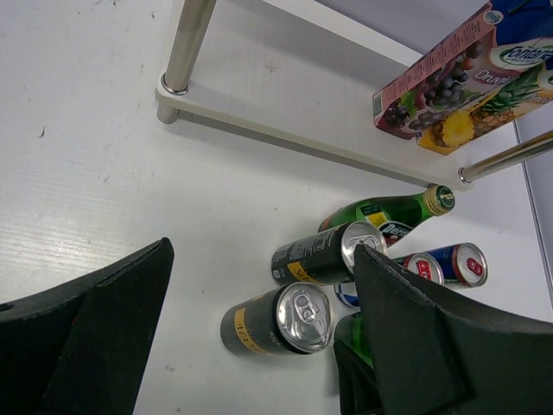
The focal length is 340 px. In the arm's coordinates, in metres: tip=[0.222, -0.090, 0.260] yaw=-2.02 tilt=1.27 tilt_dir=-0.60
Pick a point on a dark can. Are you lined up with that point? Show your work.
Dark can: at (287, 320)
Going straight down, the gripper lands at: (166, 297)
Offset right in the image ≈ 0.070 m
Offset up in the image ≈ -0.025 m
Image right, in the arm's axes = (cos(yaw), sin(yaw)) = (cos(-2.02), sin(-2.02)) = (-0.434, -0.901)
Image up, in the arm's axes = (-sin(yaw), cos(yaw)) = (0.901, -0.434)
Move = offset right * image right + offset up * image up = 0.070 * (-0.434, -0.901) + (-0.025) * (0.901, -0.434) = (-0.053, -0.052) m
Target = tip + move = (0.222, -0.090) + (-0.053, -0.052) = (0.169, -0.142) m
Distance to move = sqrt((-0.053)^2 + (-0.052)^2) = 0.074 m
Lined up (within 0.02 m)? 0.074 >= 0.02, so no
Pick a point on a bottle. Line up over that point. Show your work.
Bottle: at (396, 215)
Going straight down, the gripper lands at: (166, 297)
Offset right in the image ≈ 0.205 m
Offset up in the image ≈ 0.086 m
Image right, in the arm's axes = (cos(yaw), sin(yaw)) = (cos(-2.02), sin(-2.02)) = (-0.434, -0.901)
Image up, in the arm's axes = (-sin(yaw), cos(yaw)) = (0.901, -0.434)
Move = offset right * image right + offset up * image up = 0.205 * (-0.434, -0.901) + 0.086 * (0.901, -0.434) = (-0.011, -0.222) m
Target = tip + move = (0.222, -0.090) + (-0.011, -0.222) = (0.211, -0.312) m
Distance to move = sqrt((-0.011)^2 + (-0.222)^2) = 0.222 m
Lined up already (within 0.02 m)? 0.222 >= 0.02, so no
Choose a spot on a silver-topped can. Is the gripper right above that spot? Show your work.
Silver-topped can: at (423, 264)
Going straight down, the gripper lands at: (166, 297)
Offset right in the image ≈ 0.237 m
Offset up in the image ≈ 0.036 m
Image right, in the arm's axes = (cos(yaw), sin(yaw)) = (cos(-2.02), sin(-2.02)) = (-0.434, -0.901)
Image up, in the arm's axes = (-sin(yaw), cos(yaw)) = (0.901, -0.434)
Move = offset right * image right + offset up * image up = 0.237 * (-0.434, -0.901) + 0.036 * (0.901, -0.434) = (-0.070, -0.229) m
Target = tip + move = (0.222, -0.090) + (-0.070, -0.229) = (0.152, -0.319) m
Distance to move = sqrt((-0.070)^2 + (-0.229)^2) = 0.239 m
Lined up (within 0.02 m)? 0.239 >= 0.02, so no
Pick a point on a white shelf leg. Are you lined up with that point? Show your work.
White shelf leg: at (196, 12)
Going straight down, the gripper lands at: (166, 297)
Offset right in the image ≈ -0.031 m, after correcting for the viewing angle (in raw pixels, the point is right of the landing spot)
Offset up in the image ≈ 0.208 m
Image right, in the arm's axes = (cos(yaw), sin(yaw)) = (cos(-2.02), sin(-2.02)) = (-0.434, -0.901)
Image up, in the arm's axes = (-sin(yaw), cos(yaw)) = (0.901, -0.434)
Move = offset right * image right + offset up * image up = -0.031 * (-0.434, -0.901) + 0.208 * (0.901, -0.434) = (0.201, -0.062) m
Target = tip + move = (0.222, -0.090) + (0.201, -0.062) = (0.423, -0.152) m
Distance to move = sqrt(0.201^2 + (-0.062)^2) = 0.210 m
Lined up (within 0.02 m)? 0.210 >= 0.02, so no
